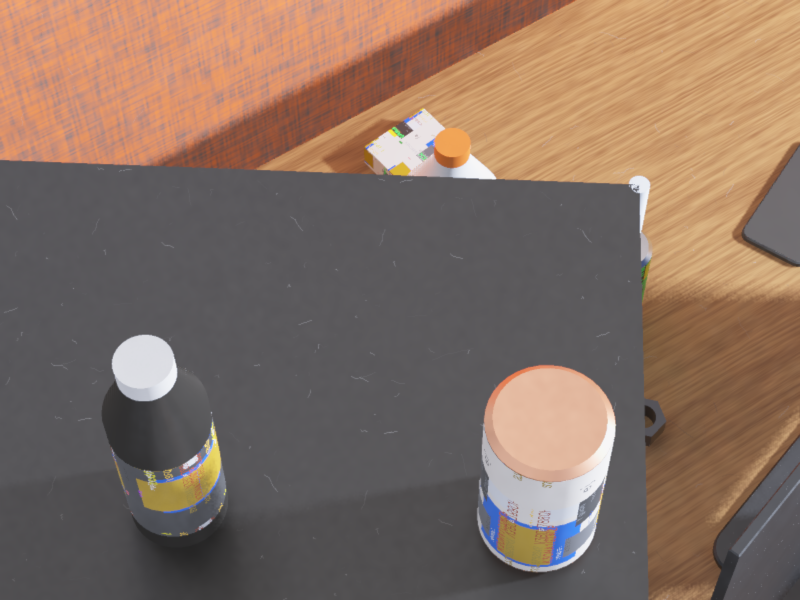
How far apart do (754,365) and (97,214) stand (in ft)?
2.69

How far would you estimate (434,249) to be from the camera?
3.619 feet

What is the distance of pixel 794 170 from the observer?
1843 mm

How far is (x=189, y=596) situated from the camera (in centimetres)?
98.5

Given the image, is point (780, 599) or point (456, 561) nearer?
point (456, 561)

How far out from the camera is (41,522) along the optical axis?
100.9 centimetres

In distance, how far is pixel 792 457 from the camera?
1.67 meters

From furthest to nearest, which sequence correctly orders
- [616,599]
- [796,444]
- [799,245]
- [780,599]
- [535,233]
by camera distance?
[799,245]
[796,444]
[780,599]
[535,233]
[616,599]

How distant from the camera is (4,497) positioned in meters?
1.02

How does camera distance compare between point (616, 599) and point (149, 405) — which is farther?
point (616, 599)

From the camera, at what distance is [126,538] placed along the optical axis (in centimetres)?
100.4

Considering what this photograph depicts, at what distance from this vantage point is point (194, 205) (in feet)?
3.68

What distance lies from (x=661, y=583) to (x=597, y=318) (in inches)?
23.74

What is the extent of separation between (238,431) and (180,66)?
99.4cm

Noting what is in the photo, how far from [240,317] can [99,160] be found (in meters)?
0.97

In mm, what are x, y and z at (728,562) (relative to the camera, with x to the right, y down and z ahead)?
(205, 164, 1123)

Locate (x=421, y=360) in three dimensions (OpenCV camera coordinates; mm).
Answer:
(13, 36, 1062)
